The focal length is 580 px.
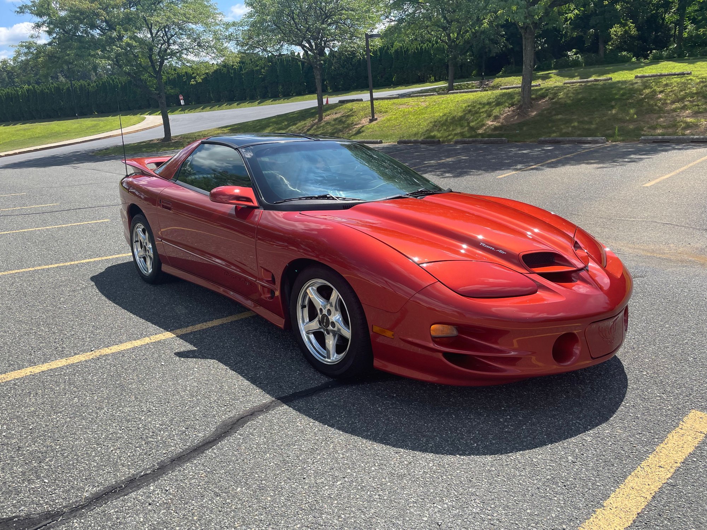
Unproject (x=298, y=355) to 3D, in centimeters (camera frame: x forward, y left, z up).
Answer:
(385, 37, -60)

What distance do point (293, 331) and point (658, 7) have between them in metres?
44.3

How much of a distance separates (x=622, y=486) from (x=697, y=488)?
0.98 feet

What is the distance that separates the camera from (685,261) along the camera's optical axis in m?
5.75

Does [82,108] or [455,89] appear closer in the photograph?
[455,89]

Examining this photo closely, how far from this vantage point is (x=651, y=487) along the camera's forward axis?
8.00 feet

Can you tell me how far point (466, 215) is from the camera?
12.4ft

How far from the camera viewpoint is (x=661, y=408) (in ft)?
10.00

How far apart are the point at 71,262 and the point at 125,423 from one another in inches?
155

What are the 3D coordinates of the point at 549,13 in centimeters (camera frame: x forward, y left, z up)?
(1792, -608, 781)

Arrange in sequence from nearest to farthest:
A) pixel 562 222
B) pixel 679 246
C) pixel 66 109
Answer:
pixel 562 222, pixel 679 246, pixel 66 109

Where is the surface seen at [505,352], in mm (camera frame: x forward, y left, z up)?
(2900, -764, -441)

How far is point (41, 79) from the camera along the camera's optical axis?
24.6 meters

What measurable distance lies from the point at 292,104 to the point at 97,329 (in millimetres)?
37943

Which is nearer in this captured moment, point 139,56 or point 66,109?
point 139,56

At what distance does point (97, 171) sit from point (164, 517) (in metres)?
16.9

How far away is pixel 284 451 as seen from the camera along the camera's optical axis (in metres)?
2.78

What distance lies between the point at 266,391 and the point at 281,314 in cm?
60

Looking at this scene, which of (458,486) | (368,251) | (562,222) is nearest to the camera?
(458,486)

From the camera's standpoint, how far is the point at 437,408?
122 inches

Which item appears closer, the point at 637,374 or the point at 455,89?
the point at 637,374

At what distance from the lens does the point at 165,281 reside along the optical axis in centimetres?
538

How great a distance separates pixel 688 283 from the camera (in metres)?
5.03
